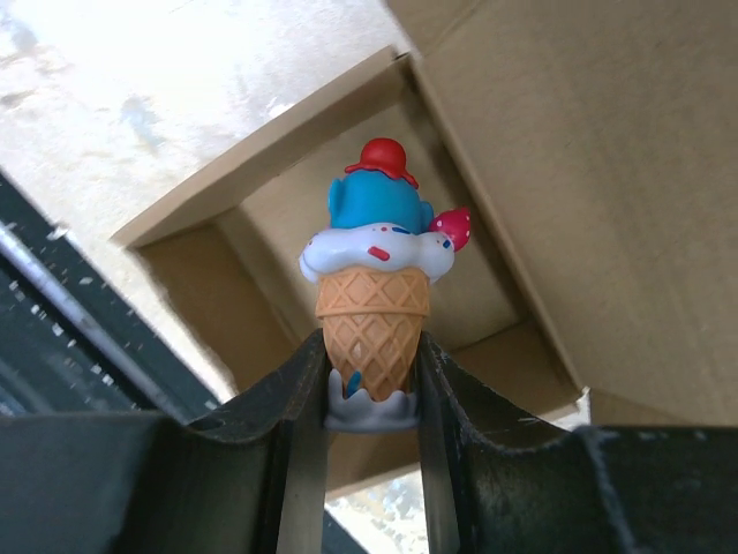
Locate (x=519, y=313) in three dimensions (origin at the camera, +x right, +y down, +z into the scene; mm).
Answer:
(59, 12, 190)

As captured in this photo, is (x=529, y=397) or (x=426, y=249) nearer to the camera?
(x=426, y=249)

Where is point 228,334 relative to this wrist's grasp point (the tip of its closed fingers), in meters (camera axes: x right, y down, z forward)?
(-0.055, 0.001, 0.022)

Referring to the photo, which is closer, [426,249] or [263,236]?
[426,249]

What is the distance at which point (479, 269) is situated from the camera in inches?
7.33

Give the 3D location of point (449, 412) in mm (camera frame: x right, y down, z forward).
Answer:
(13, 23, 80)

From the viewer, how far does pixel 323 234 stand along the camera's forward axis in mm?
121

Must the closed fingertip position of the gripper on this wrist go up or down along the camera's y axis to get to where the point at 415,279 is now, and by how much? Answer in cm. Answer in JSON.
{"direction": "up", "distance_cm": 1.9}

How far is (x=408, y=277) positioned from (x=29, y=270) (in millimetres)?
205

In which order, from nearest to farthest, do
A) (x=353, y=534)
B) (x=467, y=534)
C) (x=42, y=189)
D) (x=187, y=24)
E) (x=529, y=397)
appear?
(x=467, y=534), (x=529, y=397), (x=187, y=24), (x=42, y=189), (x=353, y=534)

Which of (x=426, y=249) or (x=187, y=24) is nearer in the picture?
(x=426, y=249)

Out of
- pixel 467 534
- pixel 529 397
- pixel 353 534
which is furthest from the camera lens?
pixel 353 534

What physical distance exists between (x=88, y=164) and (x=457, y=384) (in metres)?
0.191

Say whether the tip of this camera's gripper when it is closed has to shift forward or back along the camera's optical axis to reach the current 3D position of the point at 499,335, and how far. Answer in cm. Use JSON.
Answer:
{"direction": "forward", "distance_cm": 4.2}

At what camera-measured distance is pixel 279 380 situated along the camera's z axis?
0.097m

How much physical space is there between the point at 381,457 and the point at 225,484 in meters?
0.118

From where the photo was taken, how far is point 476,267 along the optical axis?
7.32 inches

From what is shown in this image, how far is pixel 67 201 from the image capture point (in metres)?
0.205

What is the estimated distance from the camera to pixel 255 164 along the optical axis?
145mm

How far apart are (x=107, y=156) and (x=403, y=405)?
6.70 inches

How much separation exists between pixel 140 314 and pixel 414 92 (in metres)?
0.163

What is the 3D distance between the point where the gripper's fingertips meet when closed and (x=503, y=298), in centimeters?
6.7

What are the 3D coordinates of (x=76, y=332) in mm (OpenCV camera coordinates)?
(-153, 25, 227)

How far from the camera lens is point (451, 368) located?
105 mm

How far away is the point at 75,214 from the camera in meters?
0.206

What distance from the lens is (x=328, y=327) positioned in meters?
0.122

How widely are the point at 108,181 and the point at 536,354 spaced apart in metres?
0.194
